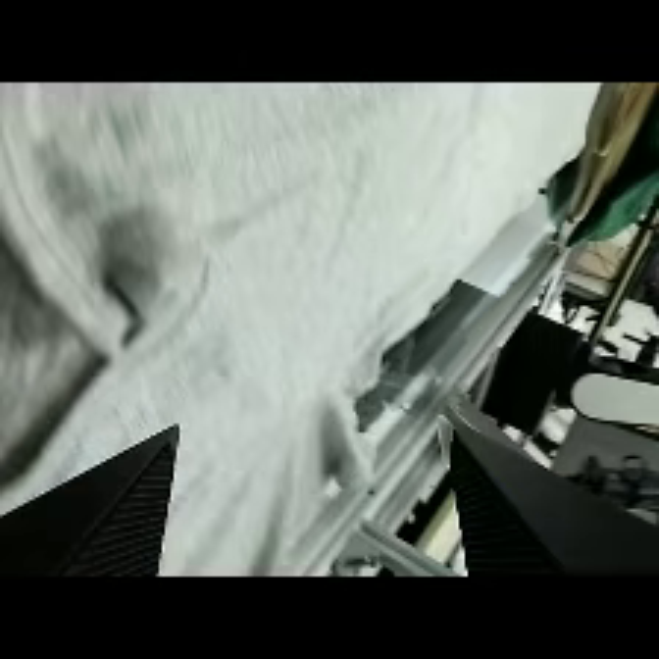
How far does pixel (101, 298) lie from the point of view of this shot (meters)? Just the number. 0.211
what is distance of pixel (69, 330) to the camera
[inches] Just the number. 8.1
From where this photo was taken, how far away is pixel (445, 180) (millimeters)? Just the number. 425
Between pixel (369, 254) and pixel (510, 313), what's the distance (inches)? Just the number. 19.1
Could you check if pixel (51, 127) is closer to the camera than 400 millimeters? Yes.
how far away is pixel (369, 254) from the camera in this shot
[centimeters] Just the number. 37.3
